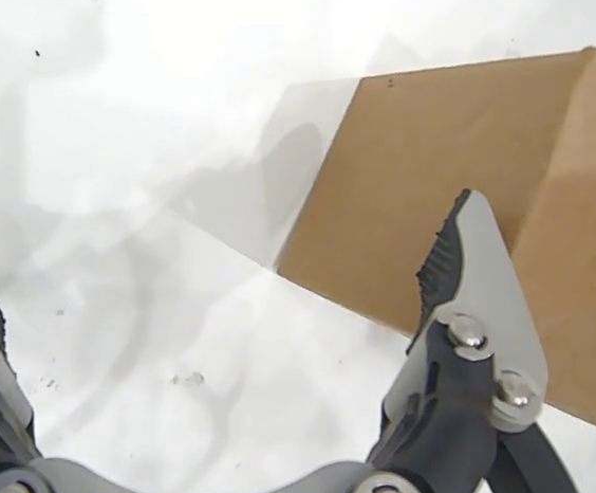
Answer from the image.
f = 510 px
What depth does the camera see the spot at (58, 294) at? Roughly is fine.
Roughly 15cm.

Need depth of the spot at (435, 418) from the camera. Roughly is fine.
Roughly 8cm.

Find the depth of the spot at (211, 238). Roughly is fine.
Roughly 17cm.

